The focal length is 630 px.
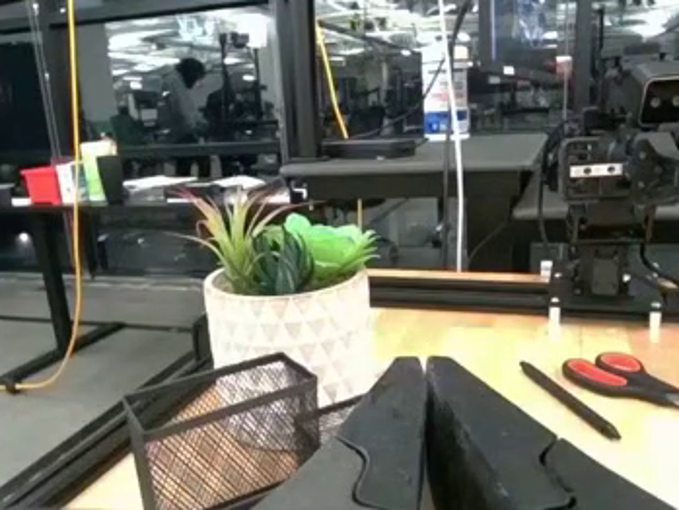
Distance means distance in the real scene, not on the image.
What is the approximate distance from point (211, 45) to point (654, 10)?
93.90 inches

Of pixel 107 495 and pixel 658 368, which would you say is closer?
pixel 107 495

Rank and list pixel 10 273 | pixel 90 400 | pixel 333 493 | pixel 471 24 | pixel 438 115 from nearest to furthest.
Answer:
pixel 333 493 < pixel 471 24 < pixel 438 115 < pixel 90 400 < pixel 10 273

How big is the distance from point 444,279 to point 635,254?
23.9 centimetres

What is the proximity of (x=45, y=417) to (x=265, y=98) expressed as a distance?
6.913 ft

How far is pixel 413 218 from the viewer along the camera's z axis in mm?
1208

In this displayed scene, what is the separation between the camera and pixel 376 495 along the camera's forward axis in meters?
0.06

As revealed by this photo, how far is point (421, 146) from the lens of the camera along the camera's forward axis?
1288 mm

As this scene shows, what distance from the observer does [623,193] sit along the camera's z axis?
555mm

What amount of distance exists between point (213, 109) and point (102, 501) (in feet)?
11.59

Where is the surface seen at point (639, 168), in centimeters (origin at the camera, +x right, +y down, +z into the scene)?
(25.1, -7.2, 52.4)

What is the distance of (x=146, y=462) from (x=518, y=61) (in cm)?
87.4

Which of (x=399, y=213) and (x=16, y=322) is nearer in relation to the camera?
(x=399, y=213)

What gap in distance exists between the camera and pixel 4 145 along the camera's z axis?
3955mm

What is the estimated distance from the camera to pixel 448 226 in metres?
1.10

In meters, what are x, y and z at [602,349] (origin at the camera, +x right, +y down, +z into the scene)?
(0.267, 0.096, 0.631)

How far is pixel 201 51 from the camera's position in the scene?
3.73 m

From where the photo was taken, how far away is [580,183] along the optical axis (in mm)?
557

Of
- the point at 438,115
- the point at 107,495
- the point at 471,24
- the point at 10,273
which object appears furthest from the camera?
the point at 10,273

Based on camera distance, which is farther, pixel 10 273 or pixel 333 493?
pixel 10 273

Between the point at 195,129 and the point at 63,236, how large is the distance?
119.8 cm

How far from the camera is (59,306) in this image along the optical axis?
9.618ft

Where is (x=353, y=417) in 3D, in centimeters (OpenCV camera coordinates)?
(0.2, 2.1, 8.1)
